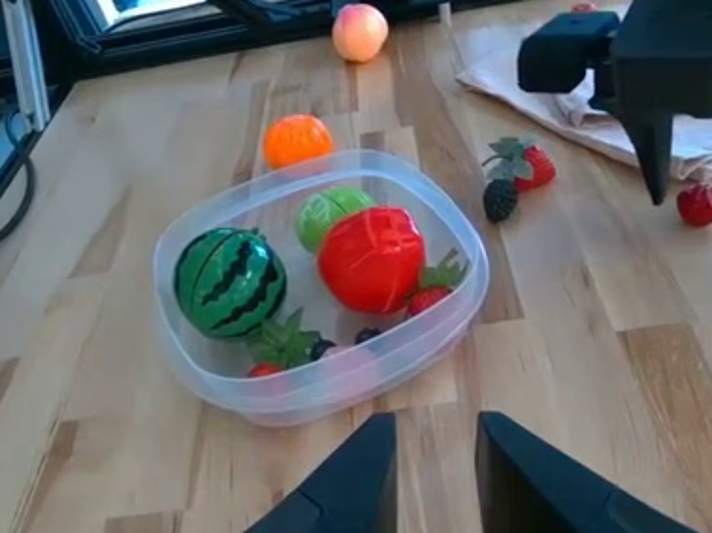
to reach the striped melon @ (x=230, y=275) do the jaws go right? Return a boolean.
False
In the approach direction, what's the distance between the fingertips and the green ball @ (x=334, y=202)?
26.4 centimetres more.
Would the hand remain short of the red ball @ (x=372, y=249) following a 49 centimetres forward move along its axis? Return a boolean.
False
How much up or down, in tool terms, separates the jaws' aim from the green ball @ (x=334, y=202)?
I'd say 0.3 centimetres up.
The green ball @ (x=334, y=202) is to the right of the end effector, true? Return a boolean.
False
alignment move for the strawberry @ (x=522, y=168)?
7.5 centimetres right and 1.8 centimetres up.
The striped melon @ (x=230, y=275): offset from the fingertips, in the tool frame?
You'd move 8.9 centimetres left, 2.3 centimetres down and 19.9 centimetres forward.
